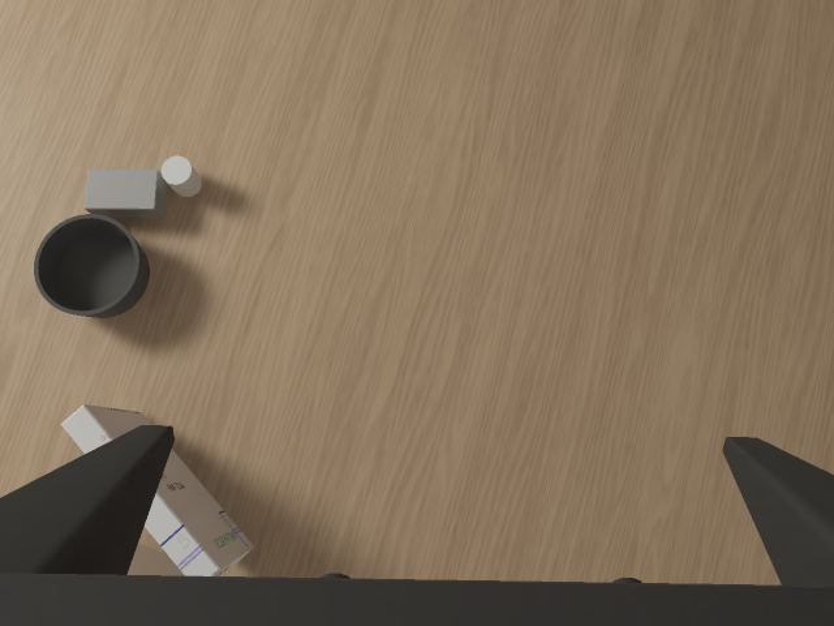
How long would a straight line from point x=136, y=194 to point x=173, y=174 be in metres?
0.026 m

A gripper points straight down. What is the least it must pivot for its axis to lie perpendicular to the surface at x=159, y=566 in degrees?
90°

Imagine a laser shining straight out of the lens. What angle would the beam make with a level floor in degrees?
79°

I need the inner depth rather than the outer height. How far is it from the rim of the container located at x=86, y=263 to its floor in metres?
0.021 m

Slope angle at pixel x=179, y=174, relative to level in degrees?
1°

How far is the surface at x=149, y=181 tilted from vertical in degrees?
89°

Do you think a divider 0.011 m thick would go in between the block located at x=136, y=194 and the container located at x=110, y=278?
No

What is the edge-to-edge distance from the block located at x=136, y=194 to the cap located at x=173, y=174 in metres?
0.004 m

